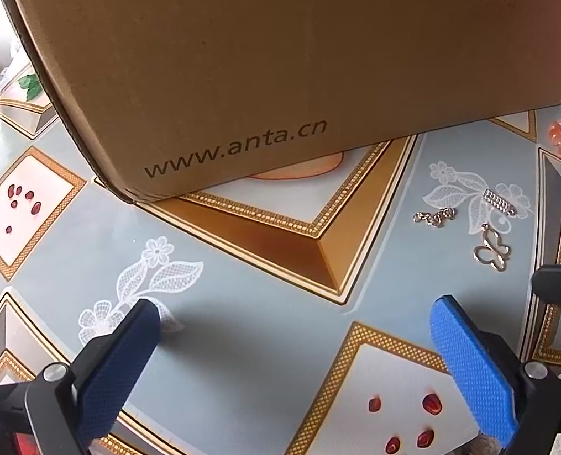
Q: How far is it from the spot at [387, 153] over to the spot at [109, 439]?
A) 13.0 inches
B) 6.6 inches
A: B
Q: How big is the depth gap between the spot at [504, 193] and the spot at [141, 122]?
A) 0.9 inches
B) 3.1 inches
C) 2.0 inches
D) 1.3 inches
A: D
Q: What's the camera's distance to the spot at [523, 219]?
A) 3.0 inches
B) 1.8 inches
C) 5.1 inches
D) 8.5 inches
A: C
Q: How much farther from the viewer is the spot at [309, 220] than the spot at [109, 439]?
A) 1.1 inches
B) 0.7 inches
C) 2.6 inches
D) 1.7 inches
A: D
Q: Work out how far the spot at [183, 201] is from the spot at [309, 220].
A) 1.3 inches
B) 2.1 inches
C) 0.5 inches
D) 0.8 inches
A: B
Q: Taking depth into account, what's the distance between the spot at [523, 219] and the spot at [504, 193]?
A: 0.6 inches
